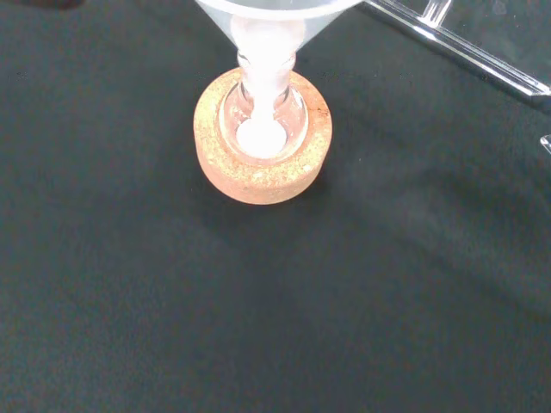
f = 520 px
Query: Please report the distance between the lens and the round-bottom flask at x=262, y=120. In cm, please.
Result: 28.9 centimetres
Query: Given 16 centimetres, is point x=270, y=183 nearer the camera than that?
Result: no
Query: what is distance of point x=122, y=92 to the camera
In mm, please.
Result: 330 millimetres
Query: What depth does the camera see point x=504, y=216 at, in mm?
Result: 325 millimetres
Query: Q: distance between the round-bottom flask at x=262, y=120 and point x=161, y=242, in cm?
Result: 9.0 centimetres
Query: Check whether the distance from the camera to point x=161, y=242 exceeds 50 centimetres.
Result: no
